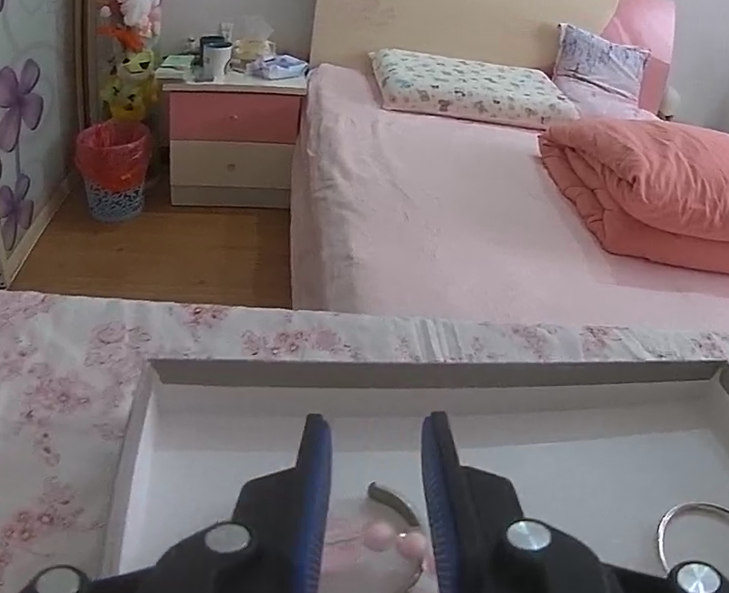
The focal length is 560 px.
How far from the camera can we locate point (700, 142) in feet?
3.74

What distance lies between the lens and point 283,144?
5.971ft

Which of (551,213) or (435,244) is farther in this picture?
(551,213)

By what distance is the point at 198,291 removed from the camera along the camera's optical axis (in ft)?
5.08

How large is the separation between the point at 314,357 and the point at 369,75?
1810mm

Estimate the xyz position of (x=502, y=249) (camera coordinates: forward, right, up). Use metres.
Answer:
(1.079, 0.270, 0.092)

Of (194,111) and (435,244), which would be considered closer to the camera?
(435,244)

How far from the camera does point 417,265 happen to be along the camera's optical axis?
99.4 centimetres

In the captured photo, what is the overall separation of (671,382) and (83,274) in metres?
1.61

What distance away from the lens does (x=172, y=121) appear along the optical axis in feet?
5.70

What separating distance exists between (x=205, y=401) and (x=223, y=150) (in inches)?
67.11

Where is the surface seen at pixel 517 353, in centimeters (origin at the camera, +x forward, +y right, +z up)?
(33.3, 9.4, -3.5)

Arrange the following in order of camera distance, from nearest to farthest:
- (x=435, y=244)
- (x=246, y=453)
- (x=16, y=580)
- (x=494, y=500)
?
(x=494, y=500) → (x=16, y=580) → (x=246, y=453) → (x=435, y=244)

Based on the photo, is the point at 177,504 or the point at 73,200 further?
the point at 73,200

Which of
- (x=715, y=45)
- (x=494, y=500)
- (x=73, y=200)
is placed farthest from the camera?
(x=715, y=45)

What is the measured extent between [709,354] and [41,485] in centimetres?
42.8

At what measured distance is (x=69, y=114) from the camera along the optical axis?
5.963ft

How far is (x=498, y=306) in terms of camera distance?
3.058 ft

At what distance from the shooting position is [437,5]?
6.093 feet

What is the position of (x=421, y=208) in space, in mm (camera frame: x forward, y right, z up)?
(1163, 120, 184)

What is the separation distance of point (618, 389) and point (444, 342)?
10.6cm

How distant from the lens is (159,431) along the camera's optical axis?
240mm

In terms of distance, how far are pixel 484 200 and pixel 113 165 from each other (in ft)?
3.89
